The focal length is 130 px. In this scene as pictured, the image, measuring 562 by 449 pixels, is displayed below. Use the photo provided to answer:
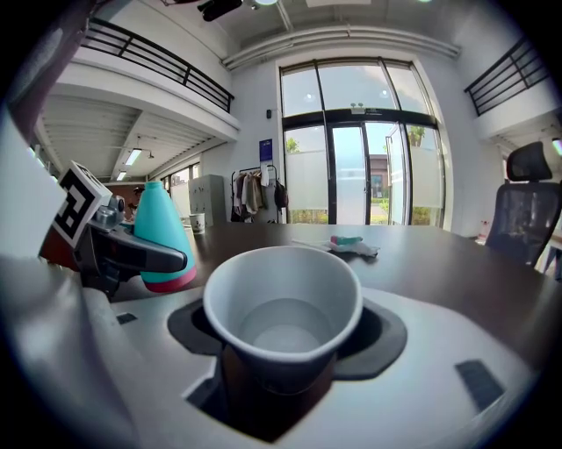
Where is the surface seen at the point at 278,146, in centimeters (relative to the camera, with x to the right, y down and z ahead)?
(-8.0, -145.7, 244.1)

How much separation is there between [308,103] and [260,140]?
136.3 centimetres

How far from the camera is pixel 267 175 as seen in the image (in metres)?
2.392

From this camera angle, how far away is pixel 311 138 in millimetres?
2473

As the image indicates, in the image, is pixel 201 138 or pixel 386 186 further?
pixel 201 138

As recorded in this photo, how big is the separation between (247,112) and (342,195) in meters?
2.857

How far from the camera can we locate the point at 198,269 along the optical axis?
0.231 meters

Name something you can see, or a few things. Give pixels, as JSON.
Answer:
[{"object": "cup", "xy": [283, 307]}]

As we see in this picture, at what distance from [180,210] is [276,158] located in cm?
446.4

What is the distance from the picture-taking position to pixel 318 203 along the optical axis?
2.656 meters

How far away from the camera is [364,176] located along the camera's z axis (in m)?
2.244

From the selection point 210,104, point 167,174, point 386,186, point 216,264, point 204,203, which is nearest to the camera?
point 216,264

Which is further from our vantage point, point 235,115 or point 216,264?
point 235,115

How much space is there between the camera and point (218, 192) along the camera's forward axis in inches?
115.69

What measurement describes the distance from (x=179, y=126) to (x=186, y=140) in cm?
77.6

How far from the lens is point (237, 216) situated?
268.8 centimetres

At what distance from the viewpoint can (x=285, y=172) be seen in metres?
2.782

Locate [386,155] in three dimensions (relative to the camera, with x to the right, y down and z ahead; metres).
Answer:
(2.098, -1.282, 2.115)
